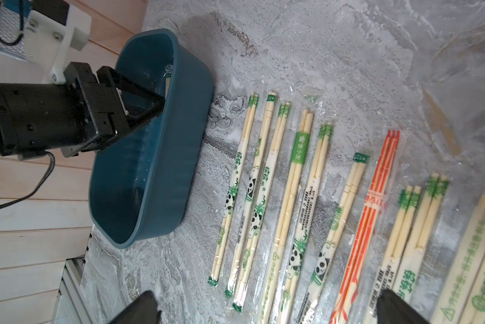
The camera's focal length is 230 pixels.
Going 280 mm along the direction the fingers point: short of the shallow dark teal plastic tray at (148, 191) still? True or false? false
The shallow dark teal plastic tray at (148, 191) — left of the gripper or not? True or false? true
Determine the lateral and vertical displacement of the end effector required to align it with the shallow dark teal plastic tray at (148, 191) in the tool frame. left by 132 mm, down by 38 mm
